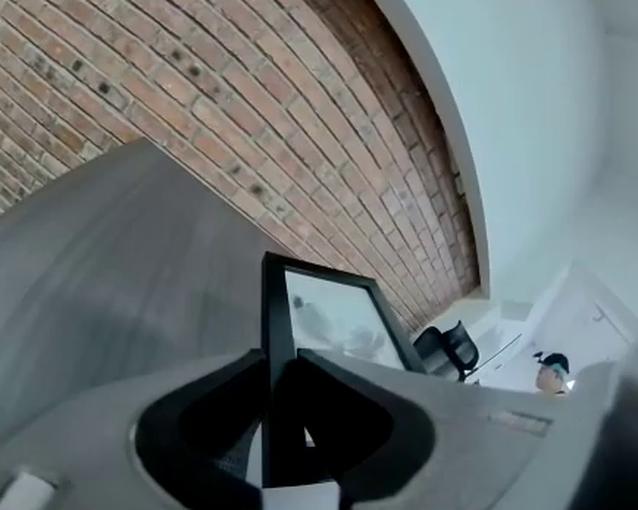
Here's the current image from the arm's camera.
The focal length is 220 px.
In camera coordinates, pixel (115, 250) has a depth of 22.1 cm.
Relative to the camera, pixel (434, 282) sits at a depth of 128.6 cm.
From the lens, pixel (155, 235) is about 30.2 cm away.
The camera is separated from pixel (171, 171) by 45.9 cm.
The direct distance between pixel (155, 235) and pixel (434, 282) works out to 138.7 cm.
